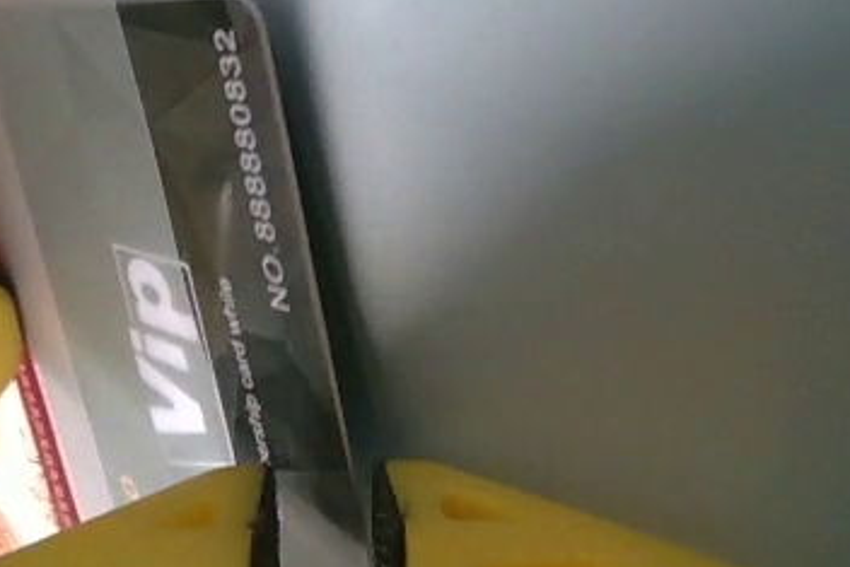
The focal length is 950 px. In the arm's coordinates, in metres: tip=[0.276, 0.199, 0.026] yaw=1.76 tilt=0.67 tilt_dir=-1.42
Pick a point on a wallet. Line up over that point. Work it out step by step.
Wallet: pixel (677, 32)
Spot straight below the gripper: (362, 472)
Gap right in the picture ≈ 0.024 m
Gap up in the picture ≈ 0.050 m
Picture right, in the arm's axes = (cos(yaw), sin(yaw)) = (cos(1.76), sin(1.76)) = (-0.188, 0.982)
Picture up, in the arm's axes = (-sin(yaw), cos(yaw)) = (-0.982, -0.188)
Move = gap right × picture right + gap up × picture up = 0.024 × (-0.188, 0.982) + 0.050 × (-0.982, -0.188) = (-0.054, 0.014) m
New position = tip + move = (0.276, 0.199) + (-0.054, 0.014) = (0.222, 0.213) m
Distance to move = √((-0.054)² + 0.014²) = 0.056 m
Lined up before moving (within 0.02 m)? 0.056 ≥ 0.02, so no
